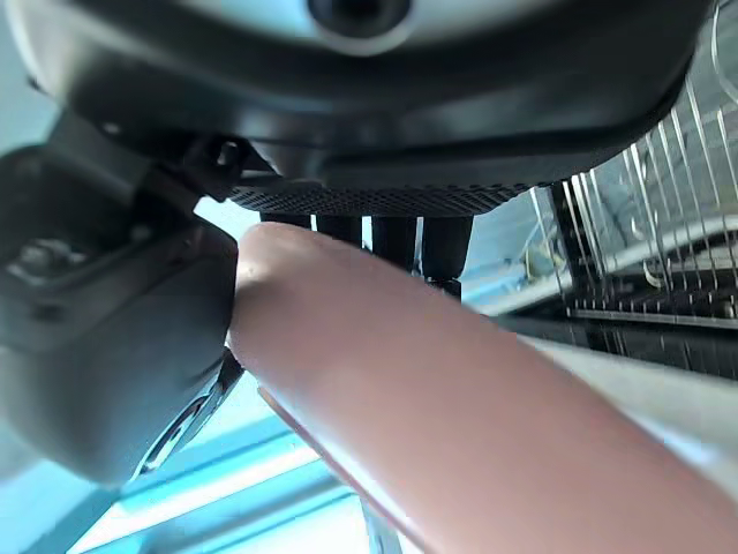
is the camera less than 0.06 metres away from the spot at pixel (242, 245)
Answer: nope
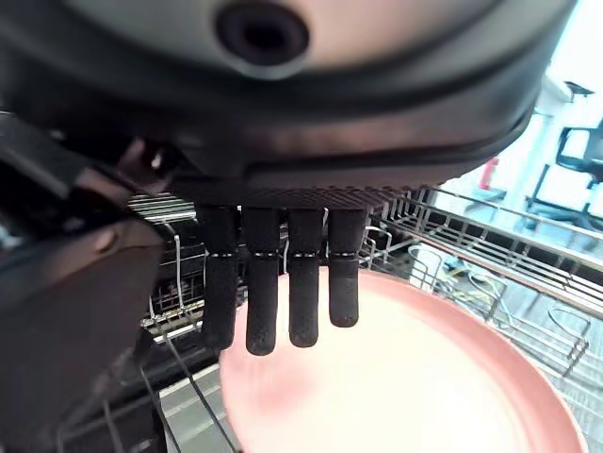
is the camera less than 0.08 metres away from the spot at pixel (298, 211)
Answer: nope
